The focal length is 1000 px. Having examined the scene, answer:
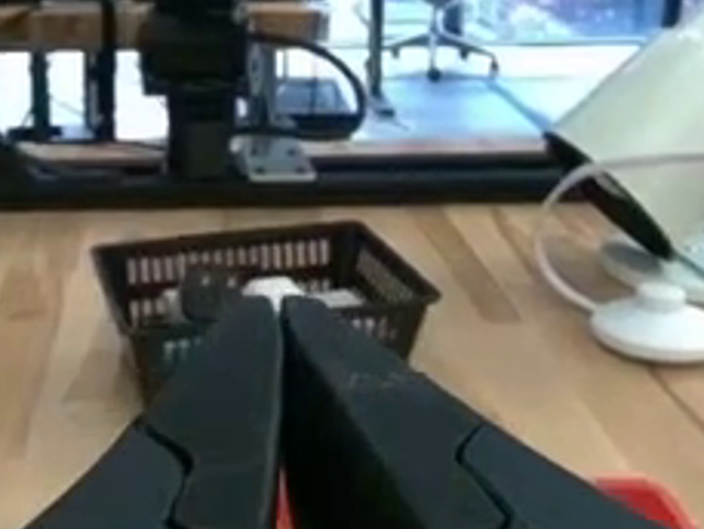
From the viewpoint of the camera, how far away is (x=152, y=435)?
0.073 metres

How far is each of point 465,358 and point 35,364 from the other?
226 millimetres

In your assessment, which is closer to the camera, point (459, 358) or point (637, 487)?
point (637, 487)

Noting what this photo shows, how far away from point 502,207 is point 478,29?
12.118 ft

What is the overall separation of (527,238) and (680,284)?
0.125 m

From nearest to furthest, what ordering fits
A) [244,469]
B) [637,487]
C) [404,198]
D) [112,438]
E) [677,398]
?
[244,469] < [637,487] < [112,438] < [677,398] < [404,198]

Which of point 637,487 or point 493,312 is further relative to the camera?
point 493,312

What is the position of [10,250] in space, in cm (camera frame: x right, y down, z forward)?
(-23.1, -0.9, 65.6)

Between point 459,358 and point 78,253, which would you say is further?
point 78,253

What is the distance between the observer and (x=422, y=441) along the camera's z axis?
0.246ft

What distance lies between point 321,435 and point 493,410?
42.2 centimetres

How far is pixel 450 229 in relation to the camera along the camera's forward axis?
727 mm

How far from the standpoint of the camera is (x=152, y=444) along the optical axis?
71mm

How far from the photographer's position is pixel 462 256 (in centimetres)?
68.4

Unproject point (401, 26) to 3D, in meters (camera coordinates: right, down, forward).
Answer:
(0.200, -1.005, 4.232)

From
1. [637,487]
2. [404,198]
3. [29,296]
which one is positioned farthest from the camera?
[404,198]

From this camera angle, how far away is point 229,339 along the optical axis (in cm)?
9.2

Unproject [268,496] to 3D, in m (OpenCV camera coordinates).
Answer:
(-0.006, 0.015, 0.066)

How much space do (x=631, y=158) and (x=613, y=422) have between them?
6.33 inches

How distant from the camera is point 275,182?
0.748m

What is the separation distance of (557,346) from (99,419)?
0.249 metres

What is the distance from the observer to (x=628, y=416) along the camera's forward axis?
0.502 meters

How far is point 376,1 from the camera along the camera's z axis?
158.30 inches
